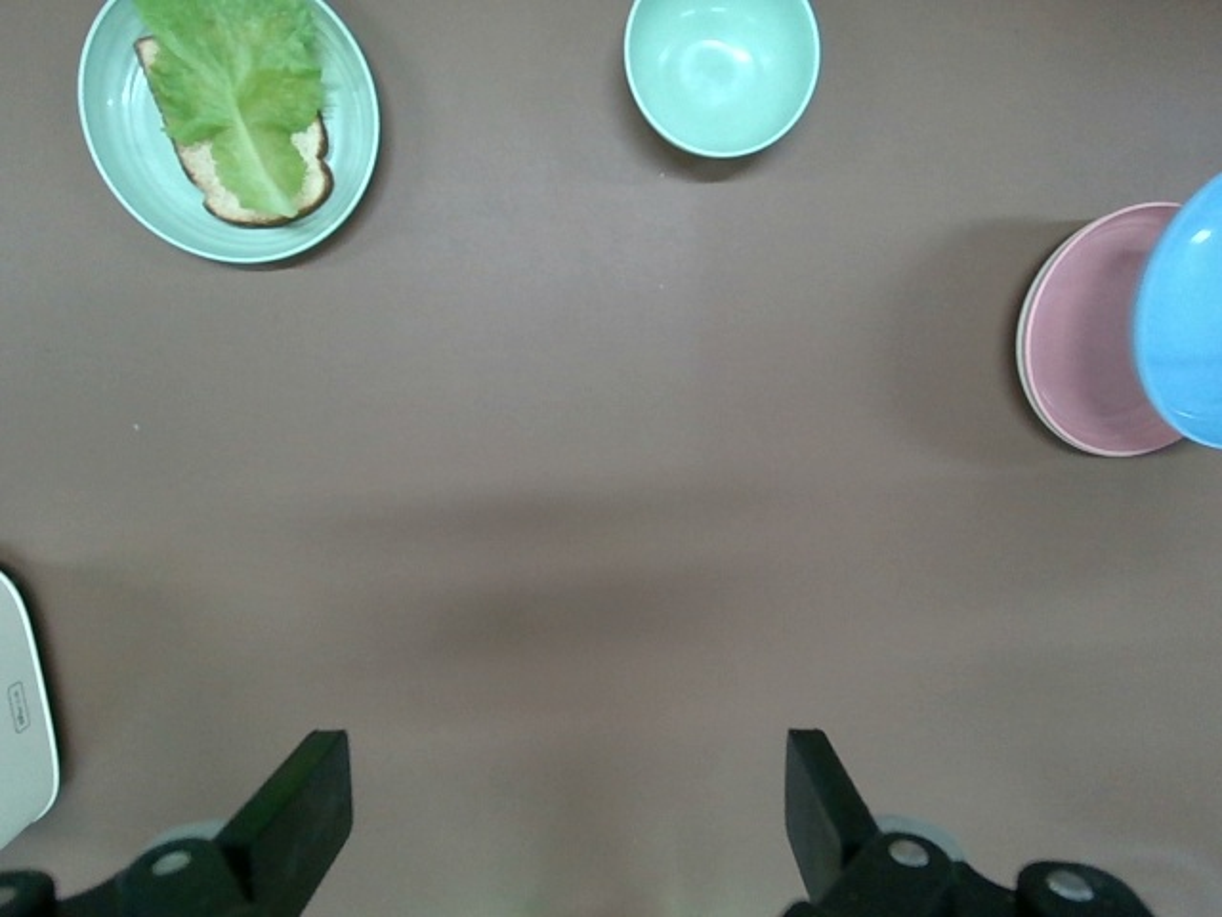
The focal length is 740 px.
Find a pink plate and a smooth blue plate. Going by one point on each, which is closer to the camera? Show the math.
Pink plate: at (1075, 323), depth ≈ 59.5 cm
Smooth blue plate: at (1177, 310), depth ≈ 51.0 cm
Comparison: 51.0 < 59.5
Closer: smooth blue plate
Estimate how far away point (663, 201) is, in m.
0.564
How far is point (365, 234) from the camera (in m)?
0.553
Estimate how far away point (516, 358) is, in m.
0.577
